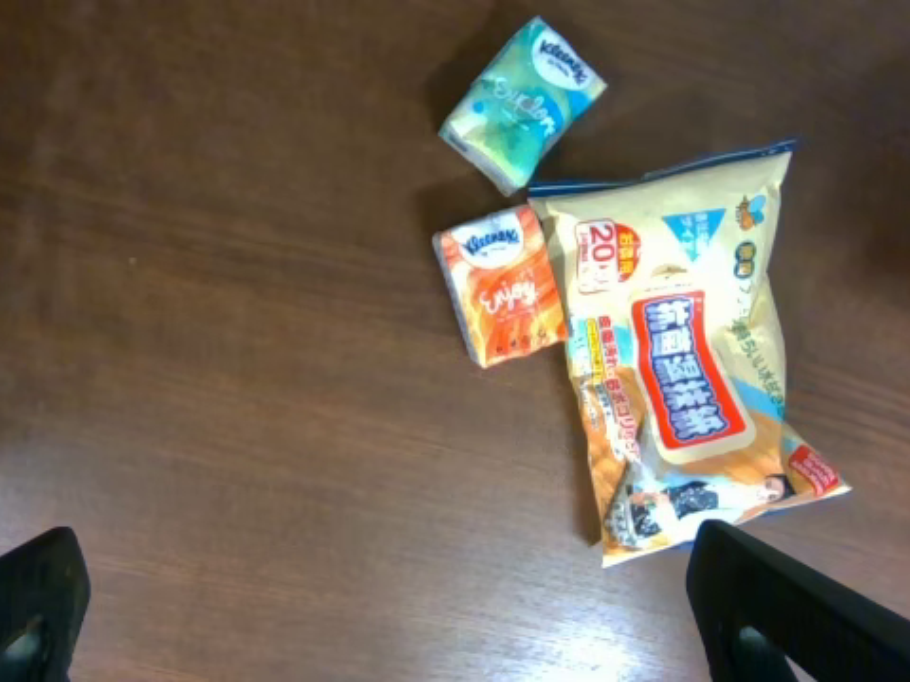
As the wrist camera sees it, which direction, right or left, brings the gripper toward contact with the orange kleenex pack?
Right.
A caption banner slides in from one edge of the photo. From which edge, bottom or top, must it come to cover the packet near 535,88 before the orange kleenex pack?
Top.
Which of the orange kleenex pack or the packet near 535,88 leaves more empty space between itself and the bottom of the image?
The packet.
